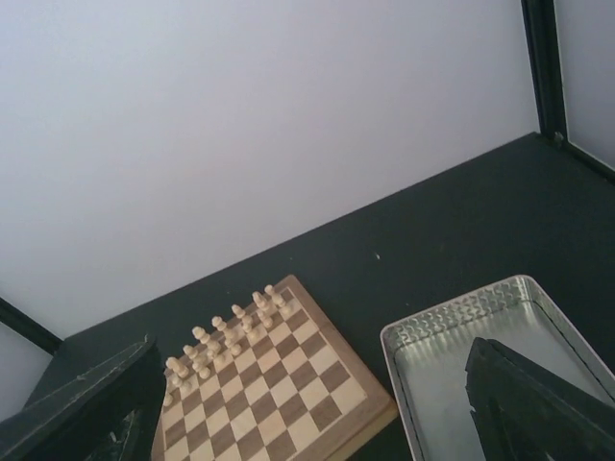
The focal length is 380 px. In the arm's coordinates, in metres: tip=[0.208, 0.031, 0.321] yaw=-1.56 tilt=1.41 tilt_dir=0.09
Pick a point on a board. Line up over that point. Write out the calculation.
Board: at (298, 398)
Spot straight below the gripper: below the picture
Gap right in the picture ≈ -0.165 m
Gap up in the picture ≈ 0.182 m
Picture right, in the arm's axes = (cos(yaw), sin(yaw)) = (cos(-1.56), sin(-1.56)) = (0.011, -1.000)
Picture up, in the arm's axes = (-sin(yaw), cos(yaw)) = (1.000, 0.011)
Move = gap right · picture right + gap up · picture up = -0.165 · (0.011, -1.000) + 0.182 · (1.000, 0.011) = (0.180, 0.167) m
Goal = tip + move = (0.208, 0.031) + (0.180, 0.167) = (0.388, 0.198) m
Distance to move = √(0.180² + 0.167²) = 0.246 m
Lined up to begin with (within 0.02 m)? 0.246 ≥ 0.02, so no
